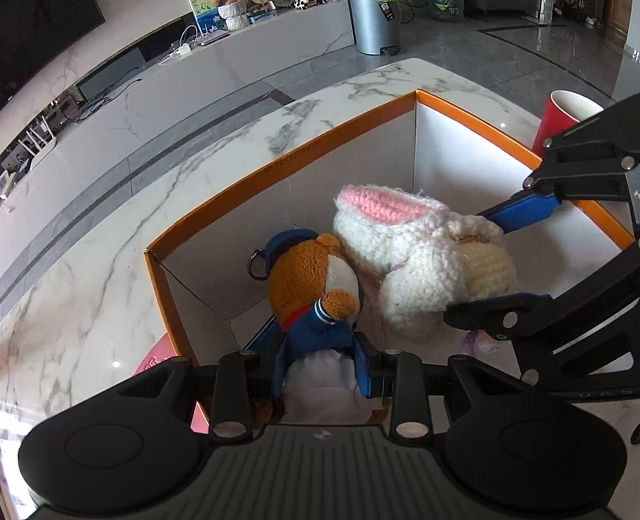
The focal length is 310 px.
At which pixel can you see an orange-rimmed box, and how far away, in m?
(345, 128), 0.193 m

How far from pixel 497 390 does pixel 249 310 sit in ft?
0.682

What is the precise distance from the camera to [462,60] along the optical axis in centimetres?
126.4

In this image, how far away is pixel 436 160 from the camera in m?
0.225

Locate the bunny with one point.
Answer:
(416,253)

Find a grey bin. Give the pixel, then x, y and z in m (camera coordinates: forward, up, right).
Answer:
(372, 18), at (1.200, 1.220, 0.263)

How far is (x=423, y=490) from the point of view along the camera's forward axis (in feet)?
0.136

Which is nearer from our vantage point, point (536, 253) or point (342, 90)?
point (536, 253)

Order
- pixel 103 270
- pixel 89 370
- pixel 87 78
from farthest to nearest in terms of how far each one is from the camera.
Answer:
pixel 87 78 > pixel 103 270 > pixel 89 370

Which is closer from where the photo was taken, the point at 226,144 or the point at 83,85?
the point at 226,144

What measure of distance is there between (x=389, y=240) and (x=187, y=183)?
1.038ft

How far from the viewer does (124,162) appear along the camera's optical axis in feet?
4.159

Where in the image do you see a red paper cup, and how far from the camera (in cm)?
(560, 116), 20.6 cm

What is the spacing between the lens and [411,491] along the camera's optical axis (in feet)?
0.137

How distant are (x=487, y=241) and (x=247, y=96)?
1492 mm

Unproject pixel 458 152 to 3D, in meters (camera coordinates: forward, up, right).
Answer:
(0.197, 0.077, 0.098)

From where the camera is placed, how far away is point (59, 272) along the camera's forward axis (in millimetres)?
344

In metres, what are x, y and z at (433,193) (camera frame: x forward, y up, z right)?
(0.253, 0.058, 0.098)

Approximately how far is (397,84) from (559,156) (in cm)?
37.1

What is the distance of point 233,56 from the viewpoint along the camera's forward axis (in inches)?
49.07

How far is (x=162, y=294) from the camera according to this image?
0.470 feet

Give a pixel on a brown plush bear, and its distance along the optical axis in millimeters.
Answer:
[316,274], 157 millimeters
